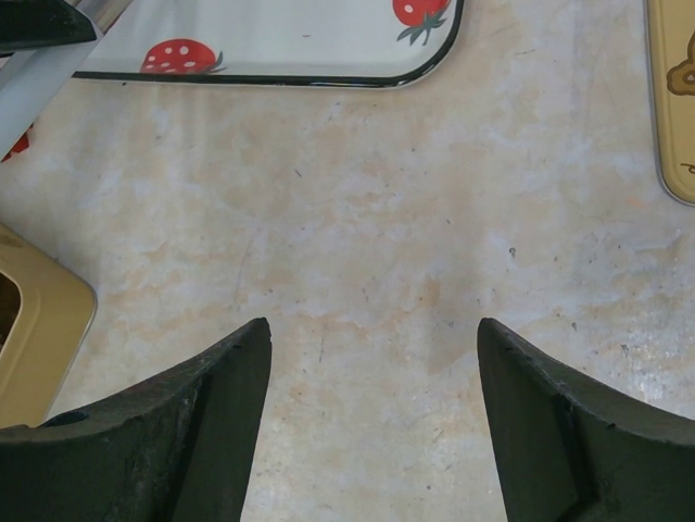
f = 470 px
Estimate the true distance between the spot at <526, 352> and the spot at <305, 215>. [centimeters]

approx 24.1 centimeters

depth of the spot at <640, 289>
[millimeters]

Maybe 254 millimeters.

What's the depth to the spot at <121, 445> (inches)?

Roughly 2.5 inches.

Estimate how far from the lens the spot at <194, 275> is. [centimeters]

Roughly 36.0 centimeters from the viewpoint.

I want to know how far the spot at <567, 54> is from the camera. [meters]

0.281 meters or so.

